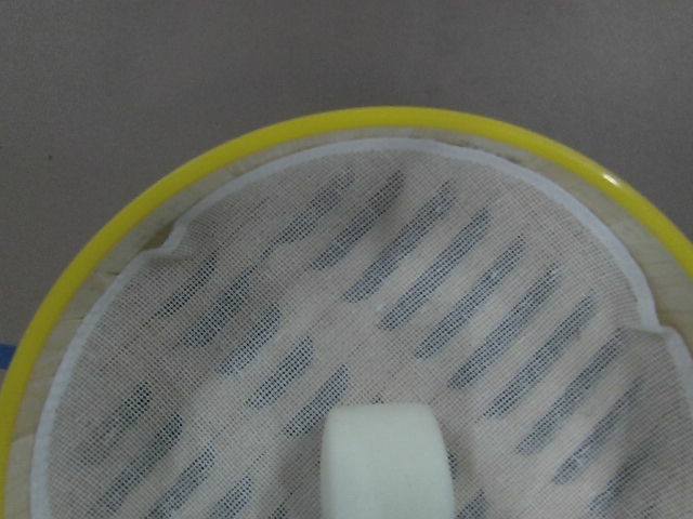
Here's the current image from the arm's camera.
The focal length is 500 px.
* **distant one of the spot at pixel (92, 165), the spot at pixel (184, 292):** the spot at pixel (92, 165)
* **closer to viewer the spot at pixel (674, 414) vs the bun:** the bun
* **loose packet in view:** no
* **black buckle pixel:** black buckle not visible
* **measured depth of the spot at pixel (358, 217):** 17.0 cm
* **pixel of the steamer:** (401, 115)
